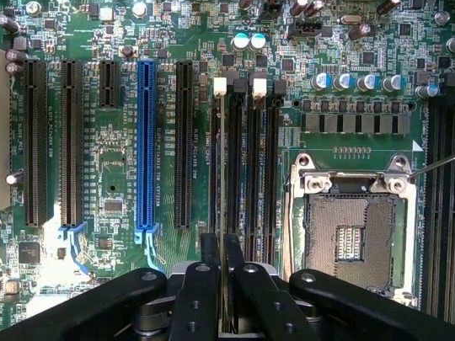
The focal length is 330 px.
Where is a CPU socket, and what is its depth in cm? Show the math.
Location: (350, 231)
Endpoints: (283, 228), (414, 229)
Span in the image = √((414 − 283)² + (229 − 228)²) = 131 px
Real span ≈ 7.7 cm
Distance = focal length × real span / span in the image = 330 × 7.7 / 131 = 19.4 cm
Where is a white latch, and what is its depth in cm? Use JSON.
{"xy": [219, 87], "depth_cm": 16.8}
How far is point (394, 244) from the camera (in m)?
0.190
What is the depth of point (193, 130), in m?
0.186
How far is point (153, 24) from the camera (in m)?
0.184
